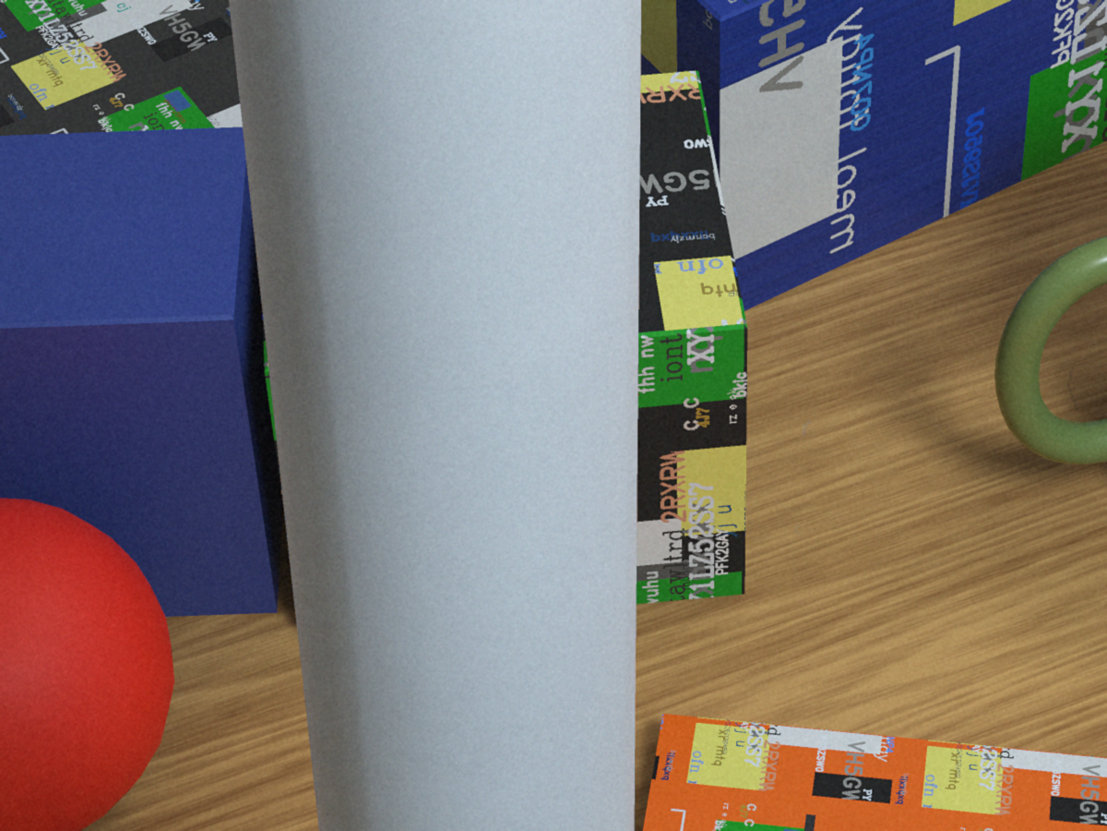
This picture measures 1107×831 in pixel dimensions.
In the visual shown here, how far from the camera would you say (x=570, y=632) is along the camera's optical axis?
389mm

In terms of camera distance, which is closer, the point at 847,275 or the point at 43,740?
the point at 43,740

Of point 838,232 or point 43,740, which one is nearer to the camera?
point 43,740

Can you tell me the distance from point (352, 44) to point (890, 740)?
0.414m

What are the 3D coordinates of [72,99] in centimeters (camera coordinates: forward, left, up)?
(83.4, 12.4, 8.2)

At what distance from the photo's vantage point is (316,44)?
321mm

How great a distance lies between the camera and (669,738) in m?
0.710

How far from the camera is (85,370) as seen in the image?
0.694 m

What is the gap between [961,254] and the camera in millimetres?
830

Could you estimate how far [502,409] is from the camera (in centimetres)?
35.5

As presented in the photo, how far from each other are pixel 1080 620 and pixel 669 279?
13.1cm

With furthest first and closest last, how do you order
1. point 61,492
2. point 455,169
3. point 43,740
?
point 61,492 > point 43,740 > point 455,169

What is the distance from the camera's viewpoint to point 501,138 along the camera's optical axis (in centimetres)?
32.7

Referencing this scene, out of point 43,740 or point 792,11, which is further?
point 792,11

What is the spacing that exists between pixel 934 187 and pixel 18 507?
266 mm

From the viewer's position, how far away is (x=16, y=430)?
707mm

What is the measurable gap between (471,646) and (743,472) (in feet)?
1.121

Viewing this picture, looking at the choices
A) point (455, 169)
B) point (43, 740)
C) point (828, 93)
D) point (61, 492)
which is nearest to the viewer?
point (455, 169)

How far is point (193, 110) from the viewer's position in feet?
2.719

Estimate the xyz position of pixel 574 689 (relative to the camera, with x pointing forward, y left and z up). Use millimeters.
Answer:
(397, -3, -34)

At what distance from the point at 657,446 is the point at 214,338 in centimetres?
10.1

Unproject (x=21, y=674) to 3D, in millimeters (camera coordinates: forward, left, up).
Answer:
(661, 109, -53)

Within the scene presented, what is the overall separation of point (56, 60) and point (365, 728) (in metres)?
0.476
